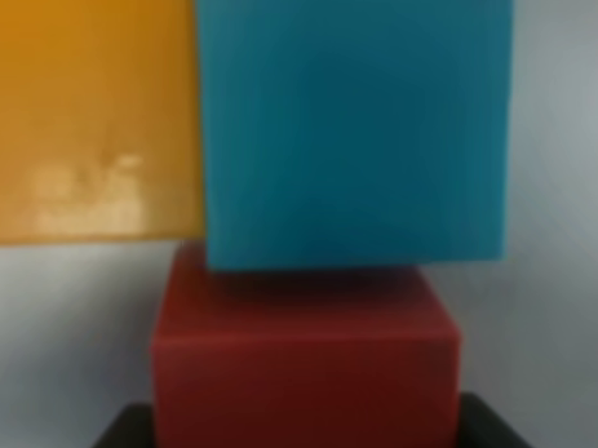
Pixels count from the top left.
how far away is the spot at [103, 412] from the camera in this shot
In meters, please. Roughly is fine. roughly 0.14 meters
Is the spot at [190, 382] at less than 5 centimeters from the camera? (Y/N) N
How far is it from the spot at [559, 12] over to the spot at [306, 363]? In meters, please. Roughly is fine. roughly 0.08 meters
